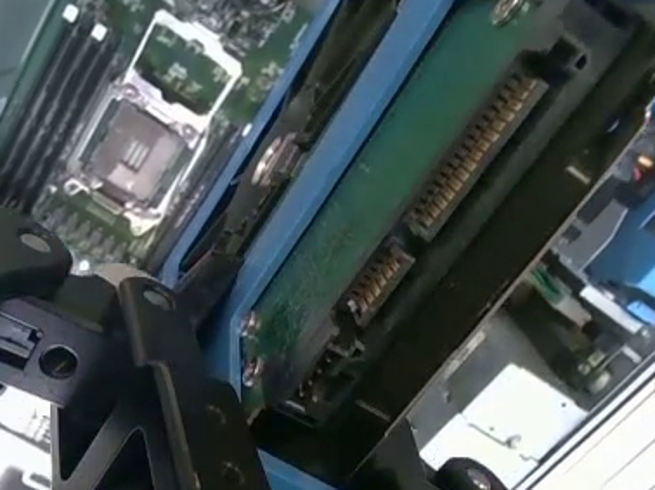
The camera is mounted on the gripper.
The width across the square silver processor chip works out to 0.059 meters.
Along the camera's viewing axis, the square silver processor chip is 0.502 meters out.
